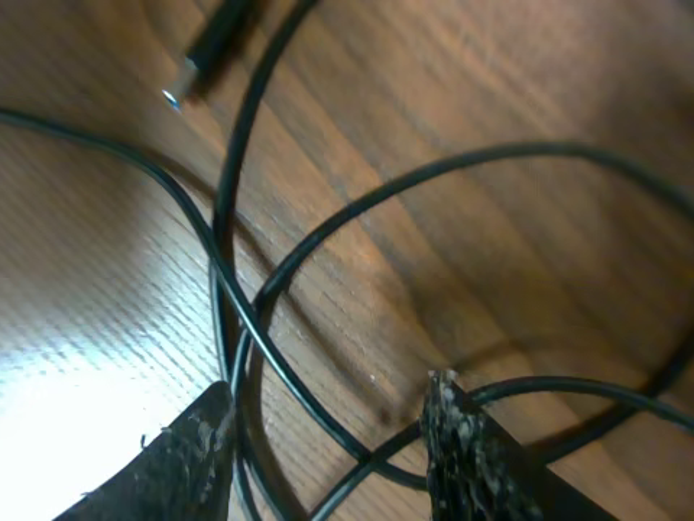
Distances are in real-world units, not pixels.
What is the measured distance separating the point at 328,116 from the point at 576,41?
0.09 m

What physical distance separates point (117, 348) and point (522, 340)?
0.462ft

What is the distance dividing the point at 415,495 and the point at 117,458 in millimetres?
106

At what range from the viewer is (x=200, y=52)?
0.15 meters

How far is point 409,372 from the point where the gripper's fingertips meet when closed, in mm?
73

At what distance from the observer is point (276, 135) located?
0.526ft

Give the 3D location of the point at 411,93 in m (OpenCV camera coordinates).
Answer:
(0.022, -0.057, 0.161)

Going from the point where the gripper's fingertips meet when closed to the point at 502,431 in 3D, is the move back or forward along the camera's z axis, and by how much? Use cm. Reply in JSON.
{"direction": "back", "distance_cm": 2.2}

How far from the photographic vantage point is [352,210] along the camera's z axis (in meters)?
0.16

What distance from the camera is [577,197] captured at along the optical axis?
16.2cm

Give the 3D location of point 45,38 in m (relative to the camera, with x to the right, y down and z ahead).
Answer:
(-0.107, -0.079, 0.158)

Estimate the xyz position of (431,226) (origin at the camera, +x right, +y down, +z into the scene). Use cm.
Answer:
(2.9, -1.2, 16.2)

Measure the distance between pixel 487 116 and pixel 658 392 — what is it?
0.11m

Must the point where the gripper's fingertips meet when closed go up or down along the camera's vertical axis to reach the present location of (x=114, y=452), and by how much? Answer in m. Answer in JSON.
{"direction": "down", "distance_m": 0.034}

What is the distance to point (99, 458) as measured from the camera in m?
0.16

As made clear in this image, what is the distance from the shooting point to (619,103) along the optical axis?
0.16m

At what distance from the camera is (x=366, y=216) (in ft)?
0.53

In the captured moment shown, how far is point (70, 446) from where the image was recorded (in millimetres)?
162

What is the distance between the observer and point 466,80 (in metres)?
0.16

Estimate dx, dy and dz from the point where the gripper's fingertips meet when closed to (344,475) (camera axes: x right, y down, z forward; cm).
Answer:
(0.5, 4.0, 6.8)

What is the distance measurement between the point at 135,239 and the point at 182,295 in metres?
0.03

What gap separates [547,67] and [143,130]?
140mm
